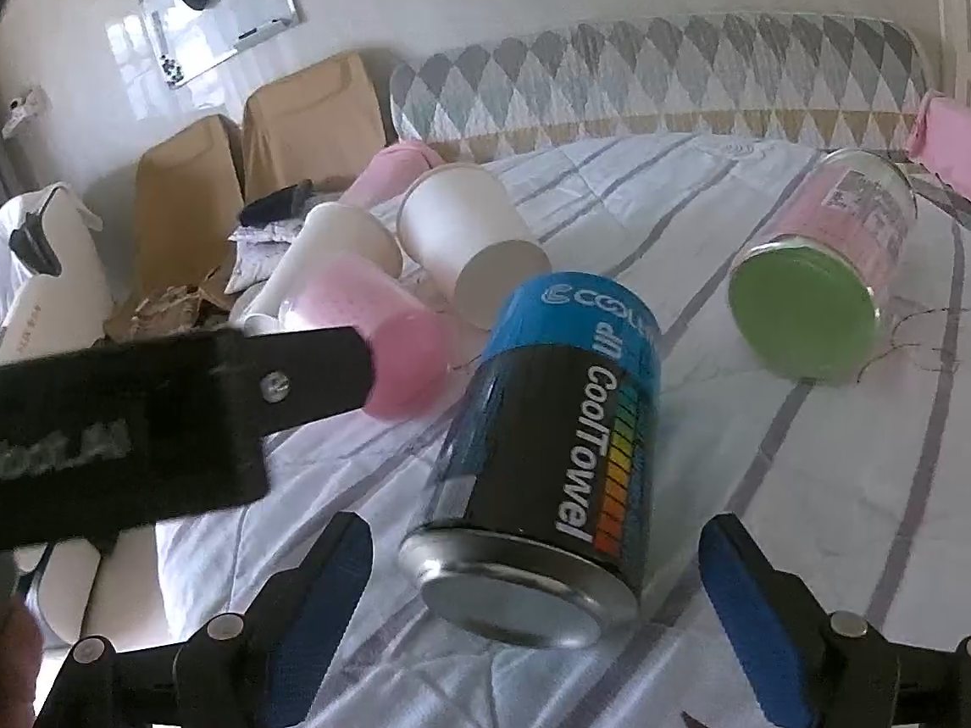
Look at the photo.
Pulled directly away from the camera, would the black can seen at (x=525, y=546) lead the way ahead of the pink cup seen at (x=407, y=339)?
no
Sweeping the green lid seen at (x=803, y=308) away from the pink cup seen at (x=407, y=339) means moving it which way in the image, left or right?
right
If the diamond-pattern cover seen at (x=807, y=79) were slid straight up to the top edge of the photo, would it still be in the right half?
yes
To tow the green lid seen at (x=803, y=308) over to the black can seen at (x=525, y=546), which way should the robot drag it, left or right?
left
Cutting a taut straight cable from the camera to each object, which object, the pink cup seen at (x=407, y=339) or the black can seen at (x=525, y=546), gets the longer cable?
the pink cup
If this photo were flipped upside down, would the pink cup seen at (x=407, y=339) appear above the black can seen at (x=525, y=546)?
no
